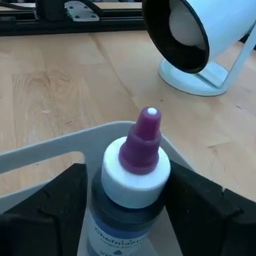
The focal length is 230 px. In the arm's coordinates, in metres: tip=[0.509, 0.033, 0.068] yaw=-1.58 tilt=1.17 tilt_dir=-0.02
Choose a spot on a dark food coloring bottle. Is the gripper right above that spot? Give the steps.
Dark food coloring bottle: pixel (136, 171)
Where the gripper would land: (124, 168)
Offset right in the picture ≈ 0.001 m
Offset up in the picture ≈ -0.017 m
Picture right, in the arm's axes = (cos(yaw), sin(yaw)) = (cos(-1.58), sin(-1.58)) = (-0.009, -1.000)
Picture up, in the arm's axes = (-sin(yaw), cos(yaw)) = (1.000, -0.009)
Move = offset right × picture right + offset up × picture up = 0.001 × (-0.009, -1.000) + (-0.017) × (1.000, -0.009) = (-0.017, -0.001) m
New position = tip + move = (0.509, 0.033) + (-0.017, -0.001) = (0.492, 0.032) m
Distance to move = √((-0.017)² + (-0.001)²) = 0.017 m
Lined up (within 0.02 m)? 0.017 < 0.02, so yes
